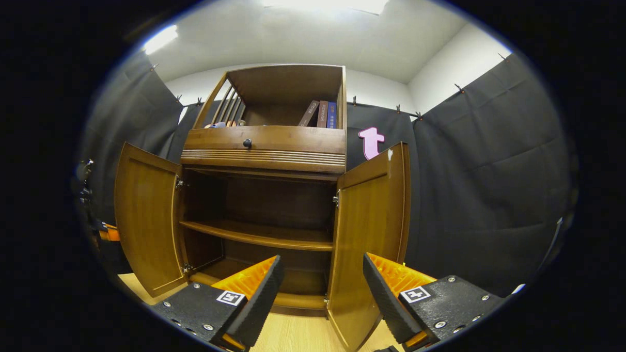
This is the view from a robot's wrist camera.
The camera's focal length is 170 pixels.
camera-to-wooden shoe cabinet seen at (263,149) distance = 47 centimetres
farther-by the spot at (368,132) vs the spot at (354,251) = 79 centimetres
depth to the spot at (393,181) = 18 centimetres
